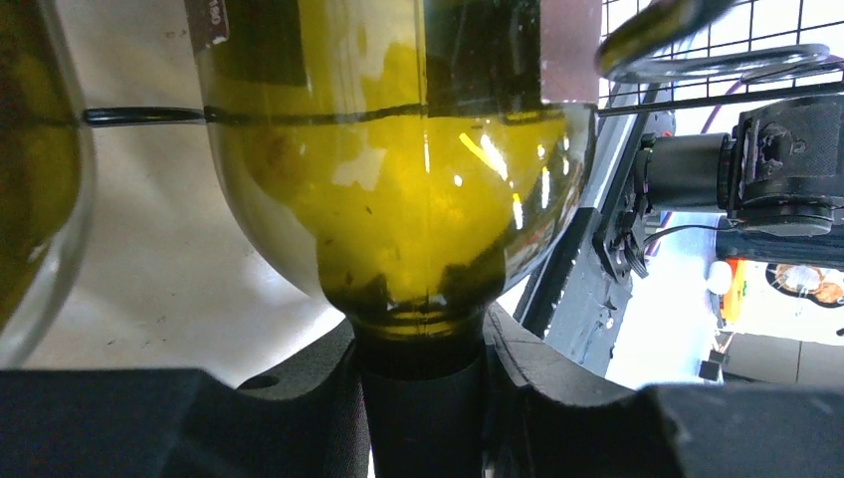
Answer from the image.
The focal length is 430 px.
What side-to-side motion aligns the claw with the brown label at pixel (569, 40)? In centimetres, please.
Right by 2.3 cm.
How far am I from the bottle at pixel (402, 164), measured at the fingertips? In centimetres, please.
About 8.9 cm.
